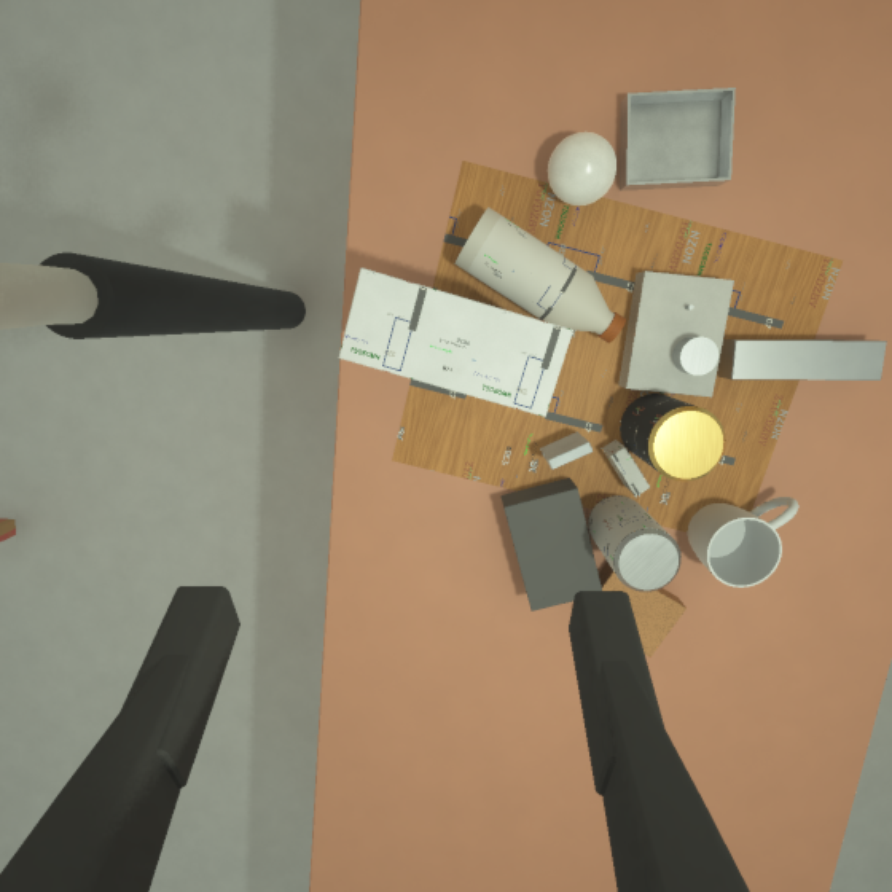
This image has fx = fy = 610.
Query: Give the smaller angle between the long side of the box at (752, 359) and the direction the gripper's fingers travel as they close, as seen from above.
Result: 0 degrees.
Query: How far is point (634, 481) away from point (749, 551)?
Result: 7 in.
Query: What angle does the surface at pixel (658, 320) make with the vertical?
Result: 90 degrees.
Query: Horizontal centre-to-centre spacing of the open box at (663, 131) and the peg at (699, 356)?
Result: 8 in.
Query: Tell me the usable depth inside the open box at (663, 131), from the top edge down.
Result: 1 in.
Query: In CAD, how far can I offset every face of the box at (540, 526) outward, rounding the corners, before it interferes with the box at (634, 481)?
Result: 2 in.
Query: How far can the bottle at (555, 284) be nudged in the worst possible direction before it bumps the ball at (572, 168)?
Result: 2 in.
